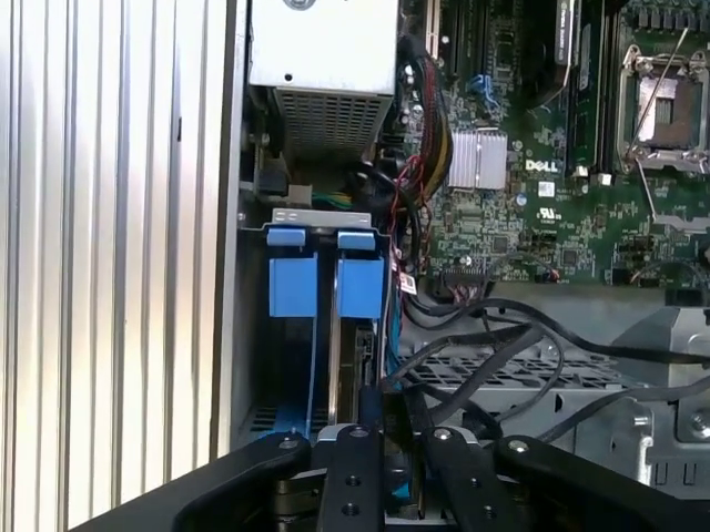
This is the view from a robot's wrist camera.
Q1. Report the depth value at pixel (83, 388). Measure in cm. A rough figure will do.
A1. 32 cm

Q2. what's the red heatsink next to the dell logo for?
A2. the heatsink there is silver, not red

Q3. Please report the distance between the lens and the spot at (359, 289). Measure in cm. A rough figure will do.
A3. 20 cm

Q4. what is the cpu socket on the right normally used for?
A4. it holds a processor and connects it to the rest of the computer.

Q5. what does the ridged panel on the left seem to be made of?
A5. it looks like it's made of metal.

